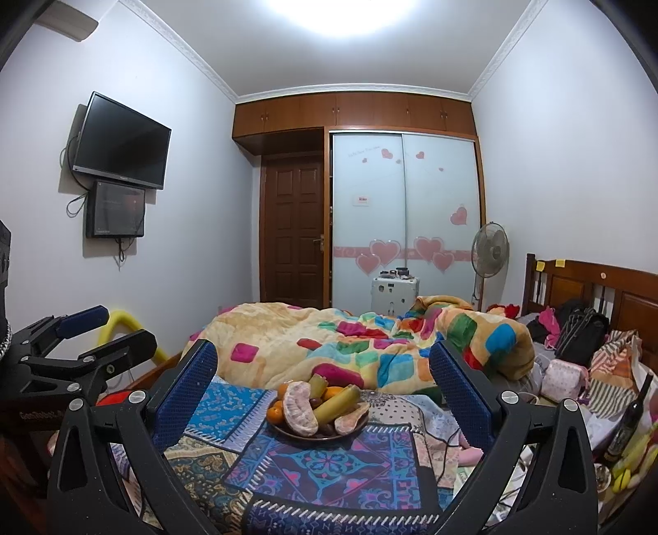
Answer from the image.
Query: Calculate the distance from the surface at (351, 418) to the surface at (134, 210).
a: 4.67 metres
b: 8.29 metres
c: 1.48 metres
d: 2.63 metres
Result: c
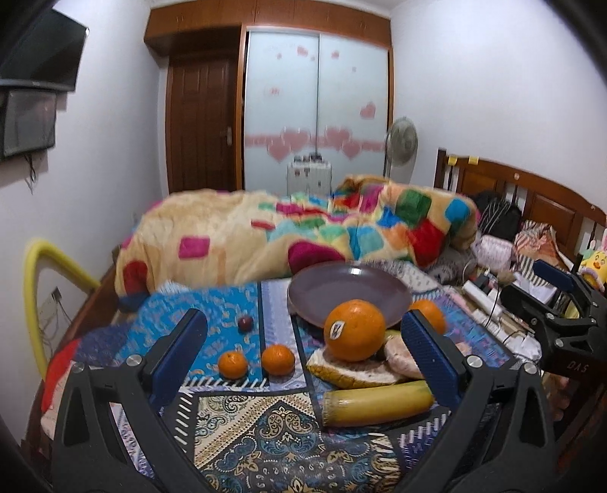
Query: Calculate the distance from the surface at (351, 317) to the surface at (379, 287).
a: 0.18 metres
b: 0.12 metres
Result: a
